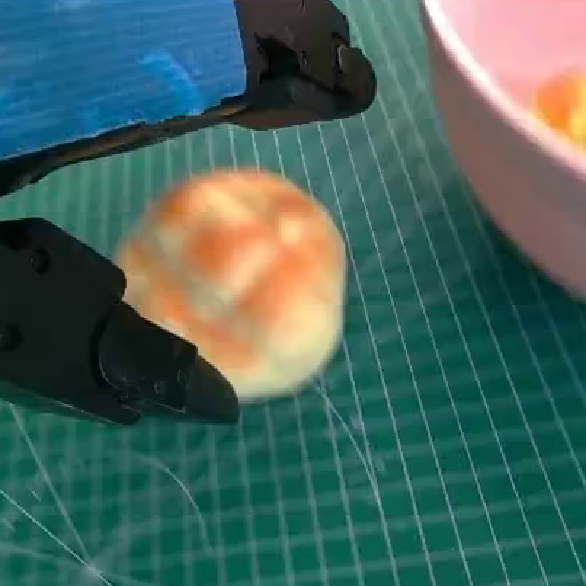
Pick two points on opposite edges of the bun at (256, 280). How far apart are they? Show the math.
True size ~ 7.0 cm
Edges: (160, 198), (336, 349)
Apparent size = sqrt((336 - 160)**2 + (349 - 198)**2) = 232 px
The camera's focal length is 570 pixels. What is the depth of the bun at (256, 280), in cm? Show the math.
Distance from the camera = focal length * true size / apparent size = 570 * 7.0 / 232 = 17.2 cm
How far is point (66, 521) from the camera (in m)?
0.180
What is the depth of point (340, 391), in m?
0.187
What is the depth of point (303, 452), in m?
0.179
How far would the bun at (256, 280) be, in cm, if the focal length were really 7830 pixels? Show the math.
Distance from the camera = focal length * true size / apparent size = 7830 * 7.0 / 232 = 236.2 cm
